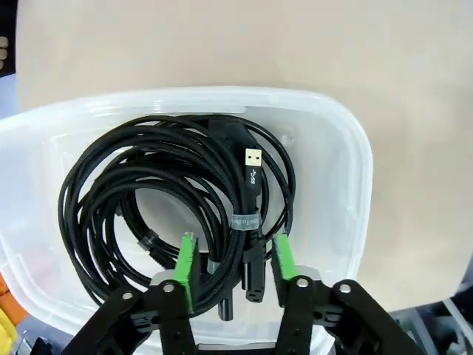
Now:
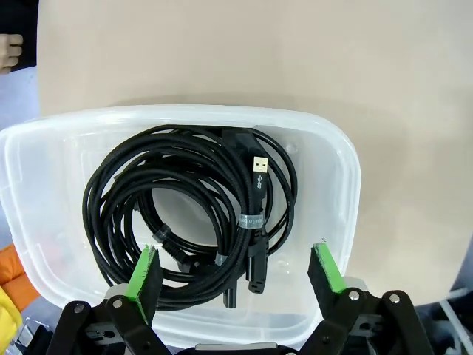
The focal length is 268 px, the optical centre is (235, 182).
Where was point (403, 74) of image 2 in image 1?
[403, 56]
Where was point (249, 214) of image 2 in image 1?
[242, 213]
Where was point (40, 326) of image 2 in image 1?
[38, 339]
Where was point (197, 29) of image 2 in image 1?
[180, 17]
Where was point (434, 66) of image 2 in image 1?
[433, 48]
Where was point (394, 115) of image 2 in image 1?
[395, 100]
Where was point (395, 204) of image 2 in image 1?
[401, 197]
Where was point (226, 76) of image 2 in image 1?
[212, 64]
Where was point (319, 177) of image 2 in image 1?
[319, 170]
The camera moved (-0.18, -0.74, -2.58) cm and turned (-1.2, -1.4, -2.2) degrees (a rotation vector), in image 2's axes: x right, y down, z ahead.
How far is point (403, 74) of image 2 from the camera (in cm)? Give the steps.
Match in image 1: (403, 56)
Lens distortion: too large to triangulate
Depth by eye ≈ 22.0 cm
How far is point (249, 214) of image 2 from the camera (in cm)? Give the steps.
Match in image 1: (242, 213)
Lens distortion: small
Corrected for the turn = (242, 213) rotated by (1.2, 1.4, 2.2) degrees = (247, 208)
Parallax in y = 208 - 214 = -6 px, too small to triangulate
Depth by eye ≈ 20.4 cm
